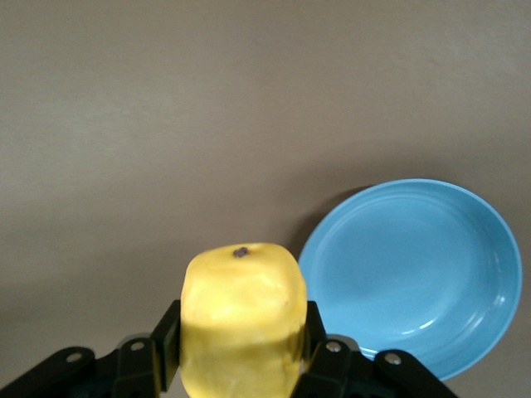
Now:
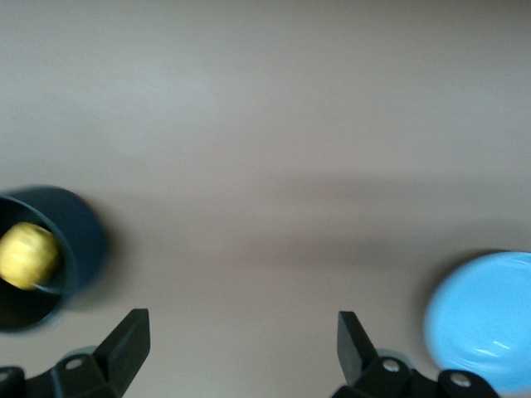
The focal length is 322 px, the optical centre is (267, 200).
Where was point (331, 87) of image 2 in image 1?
[59, 12]
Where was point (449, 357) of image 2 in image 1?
hidden
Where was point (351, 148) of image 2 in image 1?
[115, 93]
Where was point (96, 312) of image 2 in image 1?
out of view
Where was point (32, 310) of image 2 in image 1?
out of view
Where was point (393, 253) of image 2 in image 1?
[222, 228]
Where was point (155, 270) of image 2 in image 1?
out of view
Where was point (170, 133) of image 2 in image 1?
out of view
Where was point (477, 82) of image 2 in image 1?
out of view
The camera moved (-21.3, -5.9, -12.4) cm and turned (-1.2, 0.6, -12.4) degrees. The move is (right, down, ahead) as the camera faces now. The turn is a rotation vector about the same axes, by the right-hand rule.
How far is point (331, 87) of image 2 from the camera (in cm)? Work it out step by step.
Match in image 1: (59, 12)
Lens distortion: small
Without the rotation = (59, 12) rotated by (1.2, -0.6, 12.4) degrees = (98, -40)
Disparity in x = 98 − 331 = -233 px
Pixels from centre = 98 − 267 = -169 px
Depth = (focal length × move right − pixels from centre × move ahead) ÷ disparity = (322 × (-21.3) − (-169) × (-12.4)) ÷ (-233) = (-6858.6 − 2095.6) ÷ (-233) = -8954.2 ÷ (-233) = 38.4 cm
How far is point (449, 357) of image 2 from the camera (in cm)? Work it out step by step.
Match in image 1: hidden, so can't triangulate
Estimated depth ≈ 42.8 cm
